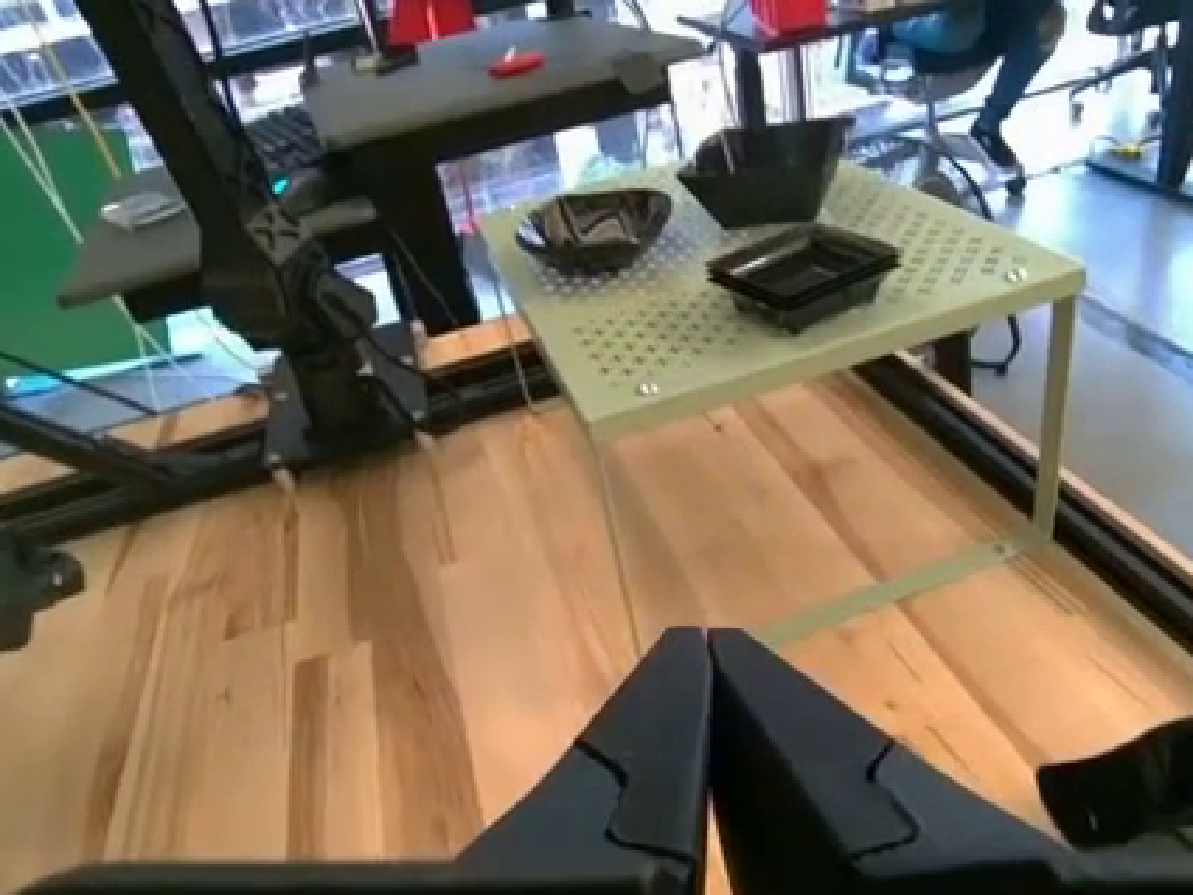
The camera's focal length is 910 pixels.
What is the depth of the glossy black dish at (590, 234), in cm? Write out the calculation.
True size ≈ 7.8 cm
Opposite edges: (517, 240), (662, 225)
Apparent size = sqrt((662 - 517)^2 + (240 - 225)^2) = 146 px
Depth = focal length * true size / apparent size = 910 * 7.8 / 146 = 48.6 cm
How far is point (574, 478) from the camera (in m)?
0.607
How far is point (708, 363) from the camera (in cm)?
38.1
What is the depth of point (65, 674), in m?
0.530
